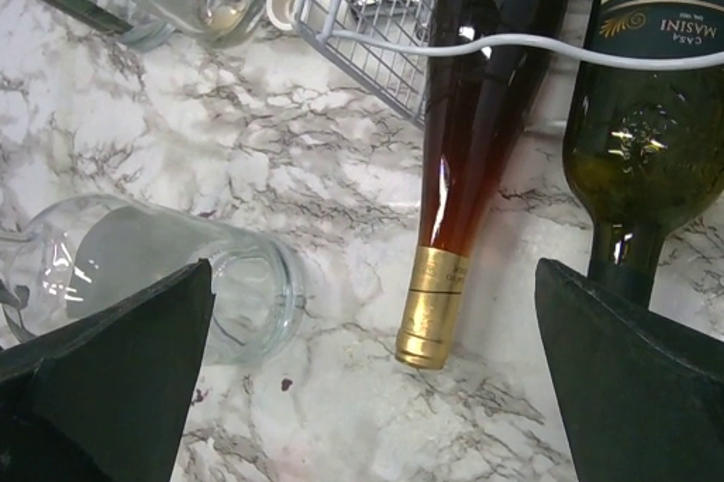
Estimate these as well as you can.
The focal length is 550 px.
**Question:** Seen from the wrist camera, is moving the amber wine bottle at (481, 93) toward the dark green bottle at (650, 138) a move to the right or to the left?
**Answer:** right

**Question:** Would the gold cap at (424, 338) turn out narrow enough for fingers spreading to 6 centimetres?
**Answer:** yes

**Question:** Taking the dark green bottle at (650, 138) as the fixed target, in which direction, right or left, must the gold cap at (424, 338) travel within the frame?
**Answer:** right

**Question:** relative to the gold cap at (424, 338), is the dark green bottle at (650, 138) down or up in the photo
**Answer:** up

